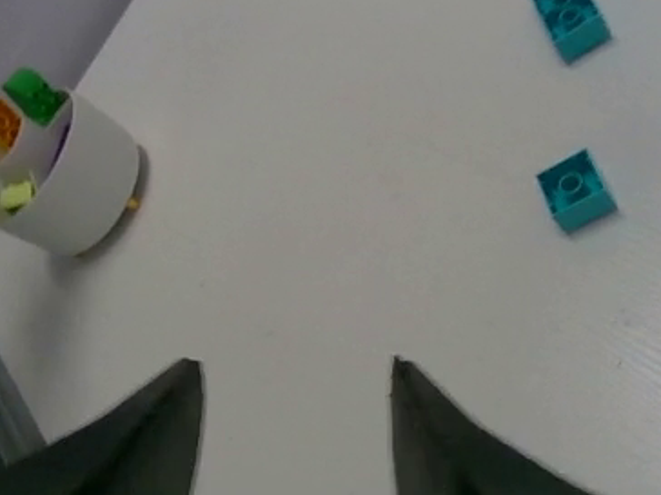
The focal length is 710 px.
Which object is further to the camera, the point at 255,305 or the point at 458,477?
the point at 255,305

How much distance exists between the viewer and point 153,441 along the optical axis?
0.10 meters

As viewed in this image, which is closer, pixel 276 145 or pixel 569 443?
pixel 569 443

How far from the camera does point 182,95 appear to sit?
2.432 ft

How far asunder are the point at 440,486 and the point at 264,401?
414 millimetres

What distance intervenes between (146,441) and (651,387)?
30.6cm

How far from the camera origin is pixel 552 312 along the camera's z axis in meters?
0.39

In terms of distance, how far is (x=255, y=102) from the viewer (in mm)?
655

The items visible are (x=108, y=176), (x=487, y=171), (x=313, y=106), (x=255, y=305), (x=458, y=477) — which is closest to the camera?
(x=458, y=477)

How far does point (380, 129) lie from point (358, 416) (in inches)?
8.57

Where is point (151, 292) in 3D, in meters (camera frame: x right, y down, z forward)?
(-0.158, 0.041, 0.627)

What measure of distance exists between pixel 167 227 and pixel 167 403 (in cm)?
55.4

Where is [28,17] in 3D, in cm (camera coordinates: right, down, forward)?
(-37.5, -28.5, 89.6)

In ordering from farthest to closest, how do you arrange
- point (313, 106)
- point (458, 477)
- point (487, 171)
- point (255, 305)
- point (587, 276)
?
1. point (313, 106)
2. point (255, 305)
3. point (487, 171)
4. point (587, 276)
5. point (458, 477)

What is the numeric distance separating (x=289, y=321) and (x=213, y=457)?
0.11m

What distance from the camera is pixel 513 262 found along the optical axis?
0.42m

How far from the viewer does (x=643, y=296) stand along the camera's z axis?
36.4cm

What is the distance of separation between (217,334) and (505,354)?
242mm

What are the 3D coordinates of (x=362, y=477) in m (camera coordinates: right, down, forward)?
(0.019, 0.138, 0.417)

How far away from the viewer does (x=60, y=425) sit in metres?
0.63

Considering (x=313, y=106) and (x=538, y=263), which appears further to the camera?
(x=313, y=106)

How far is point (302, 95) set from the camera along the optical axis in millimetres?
616

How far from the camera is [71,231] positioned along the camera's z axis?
0.67 m
